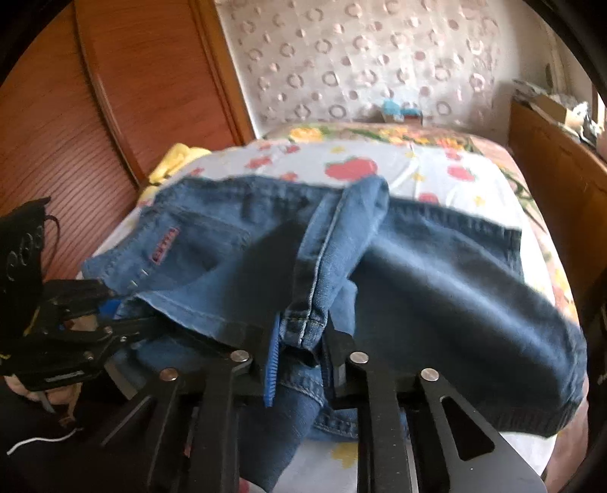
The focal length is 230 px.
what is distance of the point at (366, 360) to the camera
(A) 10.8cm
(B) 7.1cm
B
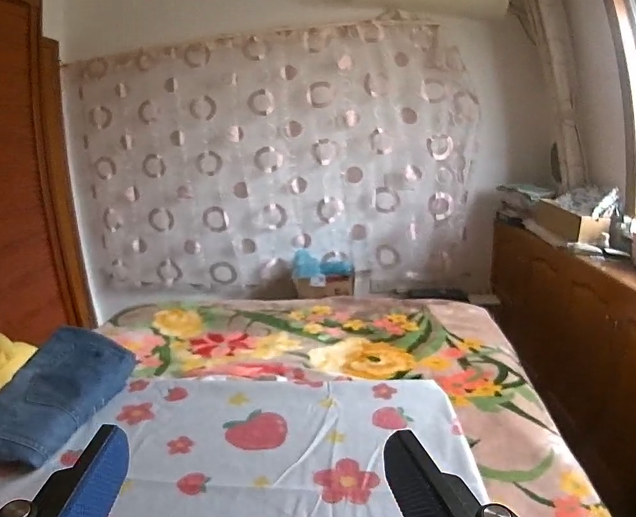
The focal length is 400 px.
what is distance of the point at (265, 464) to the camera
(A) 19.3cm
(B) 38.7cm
B
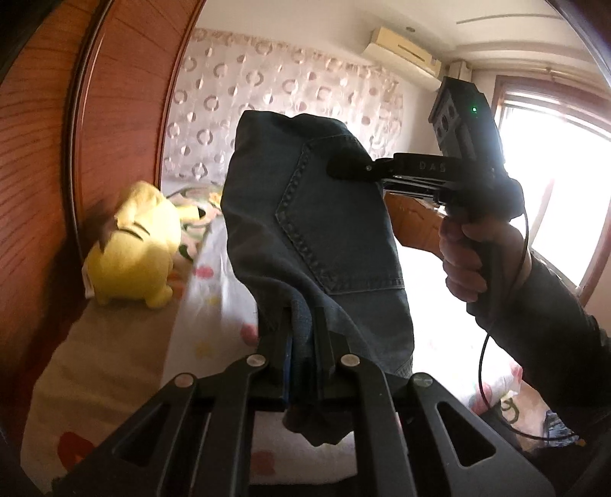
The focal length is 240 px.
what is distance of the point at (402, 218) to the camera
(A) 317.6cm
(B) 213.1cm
B
